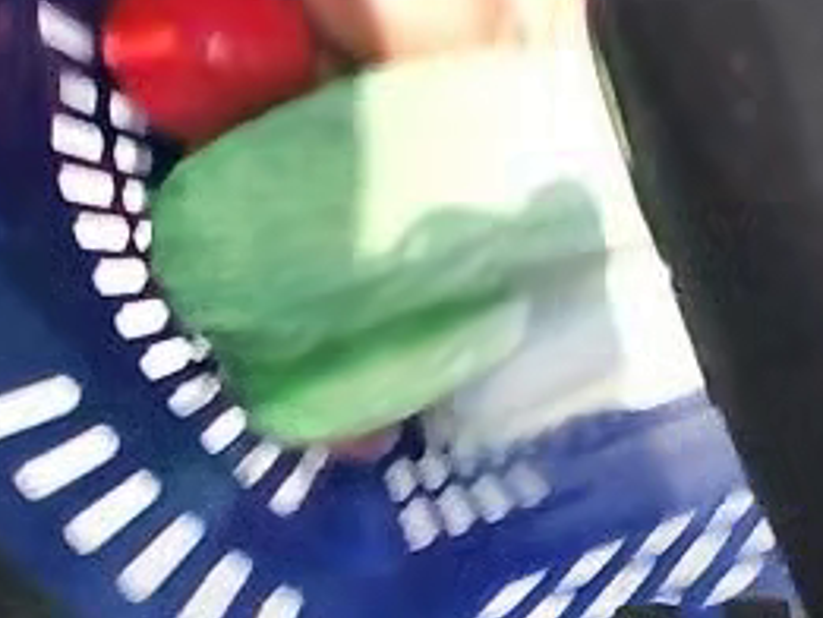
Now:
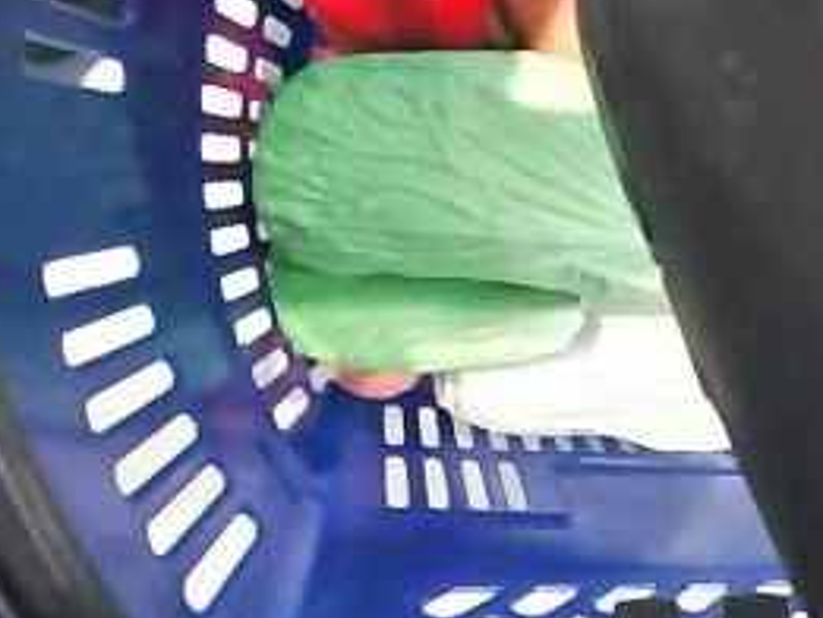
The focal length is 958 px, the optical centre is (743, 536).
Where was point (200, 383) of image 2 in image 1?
[186, 492]
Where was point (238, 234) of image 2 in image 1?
[177, 358]
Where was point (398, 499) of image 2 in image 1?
[421, 541]
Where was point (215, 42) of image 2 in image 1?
[70, 180]
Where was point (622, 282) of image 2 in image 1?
[549, 253]
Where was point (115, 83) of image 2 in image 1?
out of view
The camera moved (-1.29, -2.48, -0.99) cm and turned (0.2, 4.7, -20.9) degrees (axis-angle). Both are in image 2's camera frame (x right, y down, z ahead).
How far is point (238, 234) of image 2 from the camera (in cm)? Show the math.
In image 1: (177, 358)
Lens distortion: small
With the camera's turn undone = (177, 358) rotated by (-0.2, -4.7, 20.9) degrees = (176, 138)
Parallax in y = 138 - 234 = -96 px
Pixels from centre = 138 - 536 = -398 px
Depth = (focal length · move down - pixels from centre · move ahead) / parallax = (958 · (-2.48) - (-398) · (-0.99)) / (-96) = (-2375.84 - 394.02) / (-96) = -2769.86 / (-96) = 28.9 cm
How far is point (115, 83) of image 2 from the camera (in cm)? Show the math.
In image 1: out of view, so can't triangulate
Estimated depth ≈ 21.7 cm
